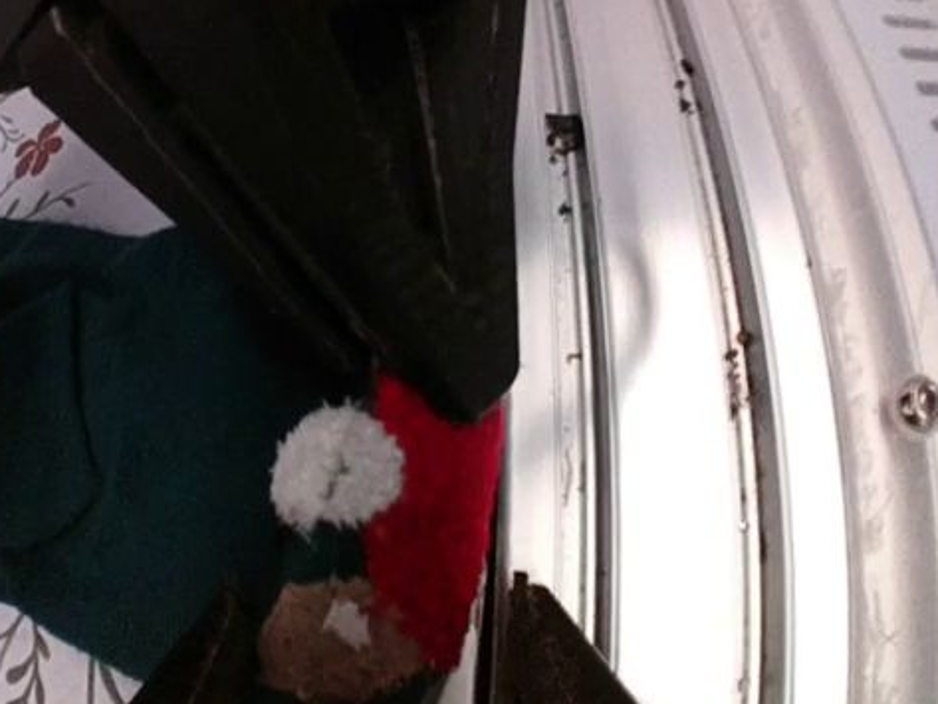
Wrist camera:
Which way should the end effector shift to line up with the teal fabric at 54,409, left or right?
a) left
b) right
a
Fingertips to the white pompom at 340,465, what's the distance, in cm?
2.9 cm
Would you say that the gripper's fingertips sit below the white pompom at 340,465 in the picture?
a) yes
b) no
a
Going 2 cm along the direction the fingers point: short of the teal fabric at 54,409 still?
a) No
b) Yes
b
